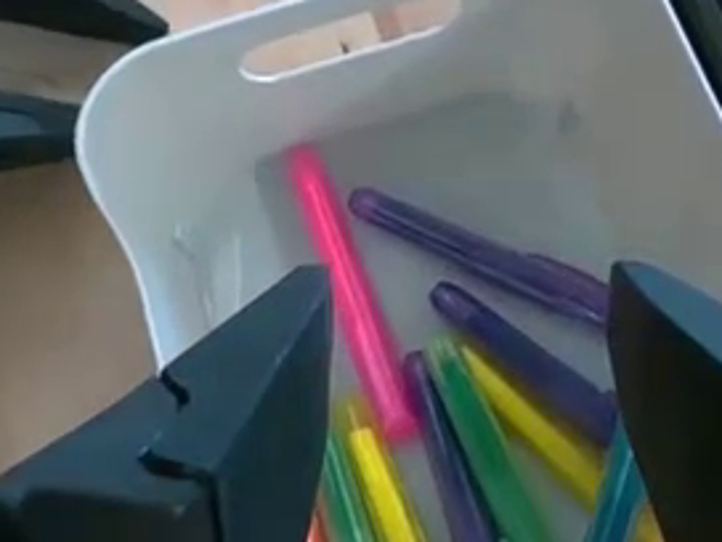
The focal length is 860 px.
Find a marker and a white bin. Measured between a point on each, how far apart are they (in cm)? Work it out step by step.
Marker: pixel (367, 336), depth ~ 24.3 cm
White bin: pixel (532, 120), depth ~ 26.5 cm
Difference in the image plane ~ 7.9 cm
Depth difference = 26.5 - 24.3 = 2.2 cm
Distance = sqrt(difference in the image plane**2 + depth difference**2) = sqrt(7.9**2 + 2.2**2) = 8.2 cm
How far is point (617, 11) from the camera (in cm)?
21.2
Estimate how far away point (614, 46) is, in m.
0.222
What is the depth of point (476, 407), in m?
0.235
